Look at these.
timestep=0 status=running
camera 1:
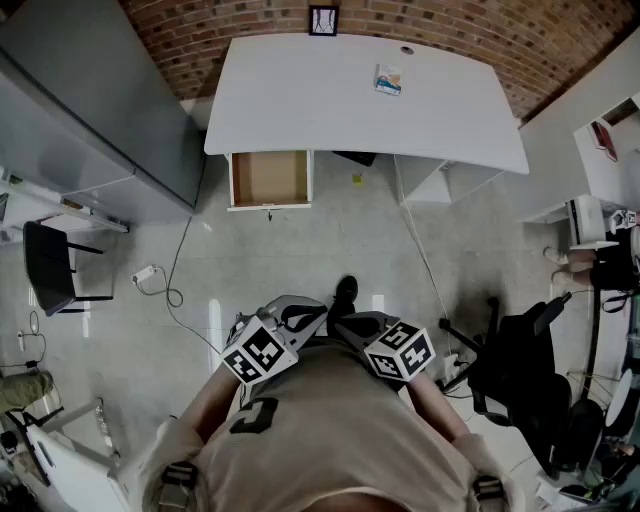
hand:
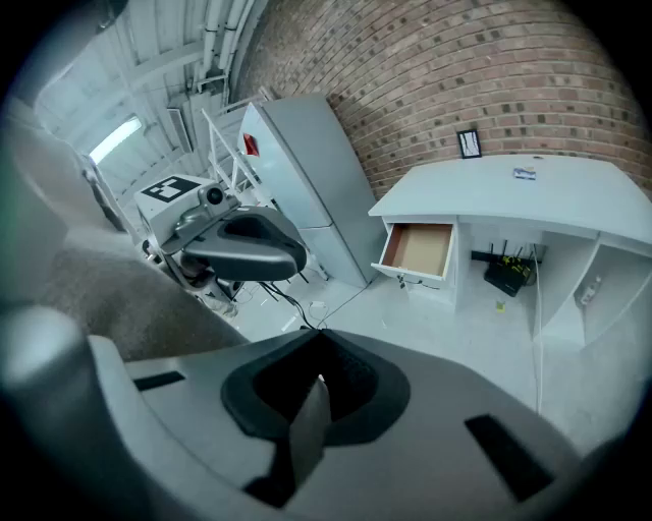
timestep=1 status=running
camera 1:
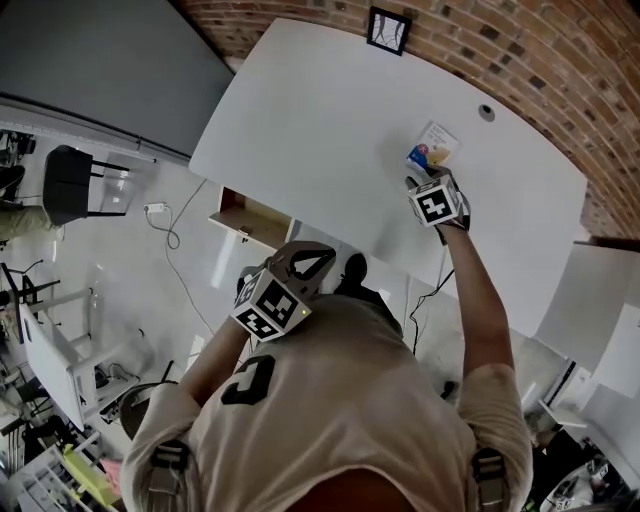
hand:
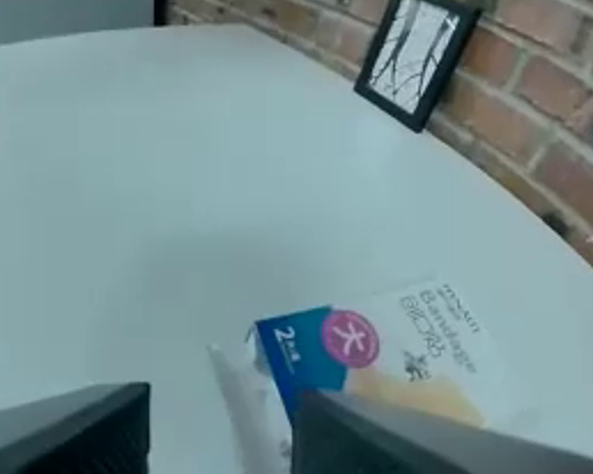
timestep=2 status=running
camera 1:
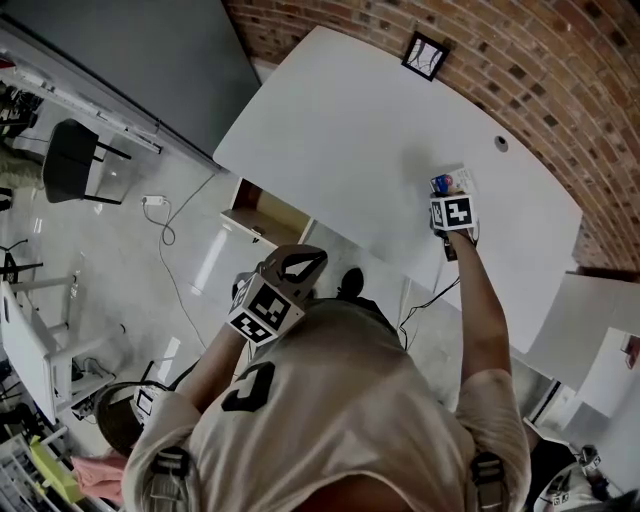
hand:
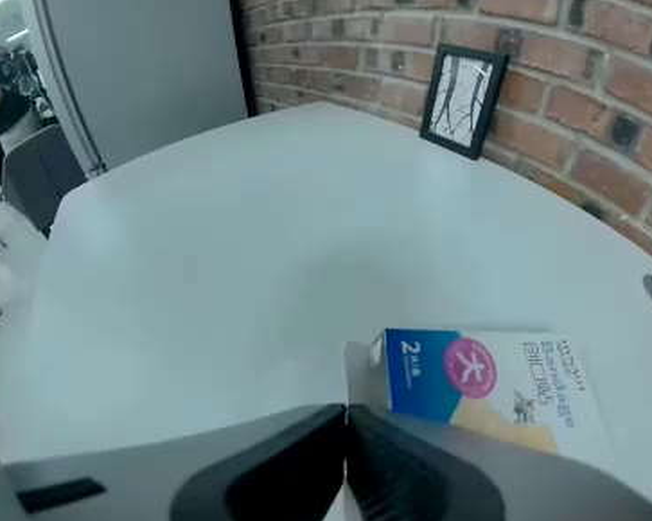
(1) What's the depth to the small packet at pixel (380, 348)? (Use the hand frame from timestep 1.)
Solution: around 17.7 cm
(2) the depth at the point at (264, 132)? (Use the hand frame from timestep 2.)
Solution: around 48.9 cm
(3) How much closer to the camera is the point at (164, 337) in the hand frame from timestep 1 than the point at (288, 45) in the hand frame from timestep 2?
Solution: 47.1 cm
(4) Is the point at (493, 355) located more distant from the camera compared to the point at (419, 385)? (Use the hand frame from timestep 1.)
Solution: yes
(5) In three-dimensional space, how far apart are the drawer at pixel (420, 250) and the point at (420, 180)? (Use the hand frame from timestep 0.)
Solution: around 36.8 cm
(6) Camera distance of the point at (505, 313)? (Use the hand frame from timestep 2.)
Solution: around 18.1 cm
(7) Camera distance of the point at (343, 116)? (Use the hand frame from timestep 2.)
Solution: around 53.1 cm
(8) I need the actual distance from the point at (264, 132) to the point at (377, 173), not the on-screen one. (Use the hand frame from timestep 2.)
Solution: around 26.8 cm
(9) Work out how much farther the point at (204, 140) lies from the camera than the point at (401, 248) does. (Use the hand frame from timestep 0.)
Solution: around 101.7 cm
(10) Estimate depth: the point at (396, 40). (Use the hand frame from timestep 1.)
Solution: around 39.4 cm
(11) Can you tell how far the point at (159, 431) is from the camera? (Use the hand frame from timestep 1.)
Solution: around 13.5 cm
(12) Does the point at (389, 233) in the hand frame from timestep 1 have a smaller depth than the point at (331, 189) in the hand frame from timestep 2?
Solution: yes
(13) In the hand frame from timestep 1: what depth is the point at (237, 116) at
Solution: around 34.0 cm
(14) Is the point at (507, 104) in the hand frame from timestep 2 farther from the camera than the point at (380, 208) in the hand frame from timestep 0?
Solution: no
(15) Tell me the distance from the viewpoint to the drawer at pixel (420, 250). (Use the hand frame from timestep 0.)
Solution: around 66.6 cm
